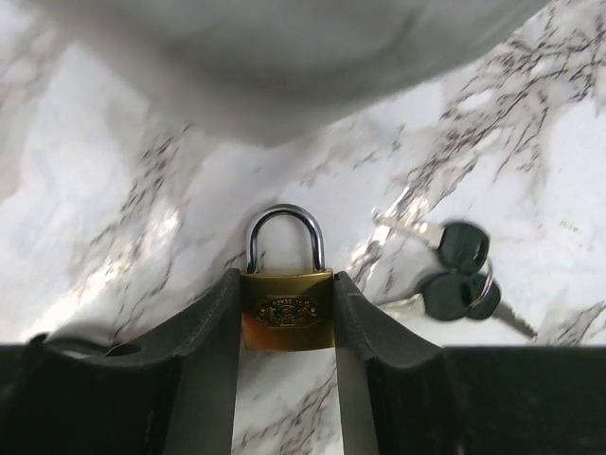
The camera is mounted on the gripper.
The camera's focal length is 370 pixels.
### Which of these two is further from the camera: pixel (580, 261), pixel (278, 112)?
Pixel (580, 261)

### Which of these two is further from the camera: pixel (144, 237), pixel (188, 332)?
Pixel (144, 237)

### Which of these two is further from the camera: pixel (306, 247), pixel (537, 315)?
Pixel (537, 315)

### From this vantage point, how far off is pixel (315, 267)?
~6.0 in

### How much distance lies between pixel (580, 261) and pixel (537, 315), point to point?
~1.4 in

